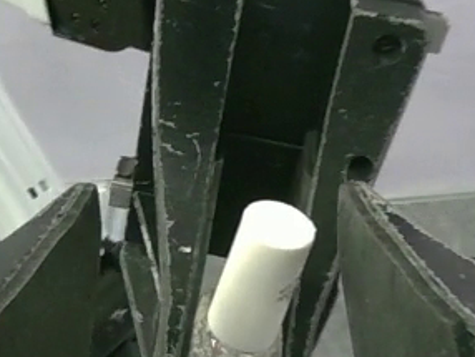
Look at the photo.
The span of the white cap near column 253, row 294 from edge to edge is 15mm.
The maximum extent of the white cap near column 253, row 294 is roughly 34mm.
